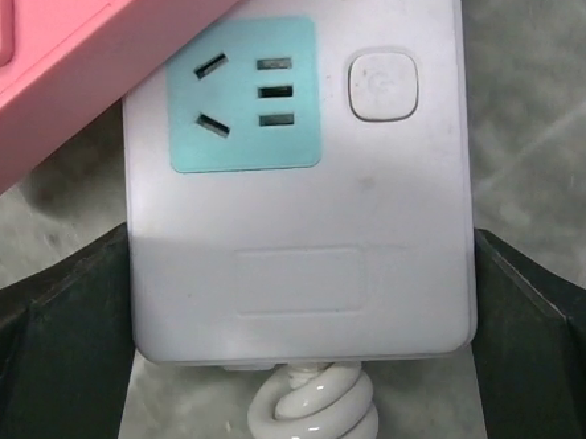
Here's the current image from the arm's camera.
Relative to the camera, the socket at (244,87) sits at a depth of thirteen centimetres.
A gripper closing on the socket at (244,87) needs an opening of about three centimetres.
The depth of the white power strip at (298,120) is thirteen centimetres.
